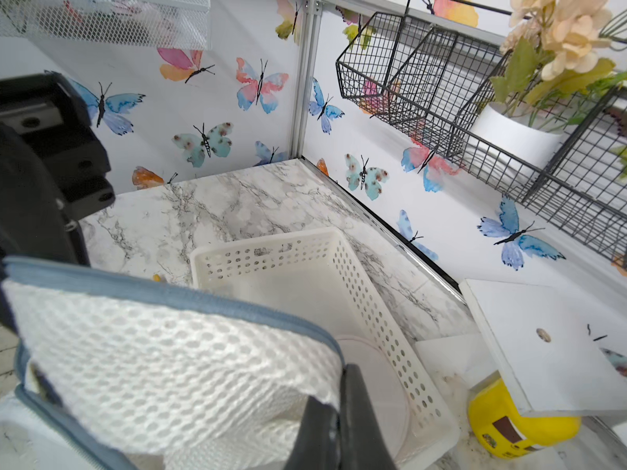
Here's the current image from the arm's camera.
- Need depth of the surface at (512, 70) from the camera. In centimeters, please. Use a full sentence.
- From where the picture was taken, the surface at (512, 70) is about 26.2 cm away.
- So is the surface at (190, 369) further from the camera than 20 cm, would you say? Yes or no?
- No.
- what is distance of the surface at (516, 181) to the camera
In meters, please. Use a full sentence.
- In this image, the depth of the surface at (516, 181) is roughly 0.283 m.
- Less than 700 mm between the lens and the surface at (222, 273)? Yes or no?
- Yes.
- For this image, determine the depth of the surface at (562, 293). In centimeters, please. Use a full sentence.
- The surface at (562, 293) lies at roughly 42.0 cm from the camera.
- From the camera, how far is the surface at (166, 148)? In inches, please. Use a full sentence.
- Looking through the camera, the surface at (166, 148) is about 25.6 in away.
